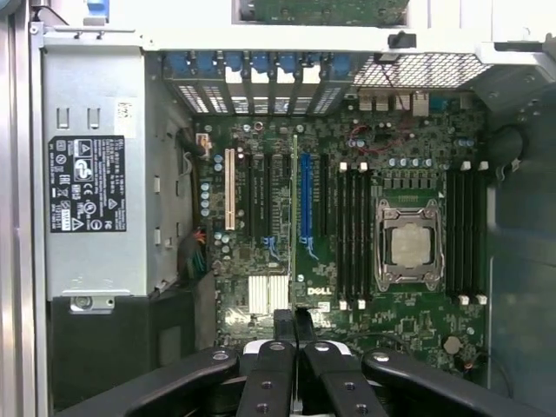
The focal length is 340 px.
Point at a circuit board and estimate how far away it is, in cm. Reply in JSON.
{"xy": [296, 187], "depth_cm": 37.7}
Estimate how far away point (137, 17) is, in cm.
38.5
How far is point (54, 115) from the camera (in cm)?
22.3
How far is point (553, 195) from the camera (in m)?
0.293
